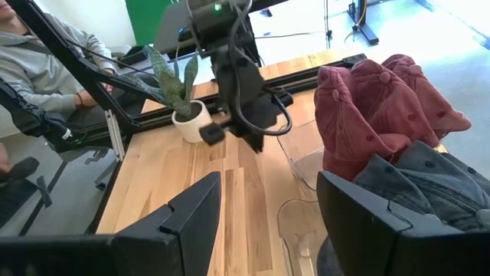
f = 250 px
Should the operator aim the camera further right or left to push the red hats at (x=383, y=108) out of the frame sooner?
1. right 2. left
2. left

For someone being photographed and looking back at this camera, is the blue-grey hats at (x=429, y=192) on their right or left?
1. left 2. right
1. left

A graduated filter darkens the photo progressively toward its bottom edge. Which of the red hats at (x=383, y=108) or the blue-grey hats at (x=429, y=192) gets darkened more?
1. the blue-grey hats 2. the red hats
1. the blue-grey hats

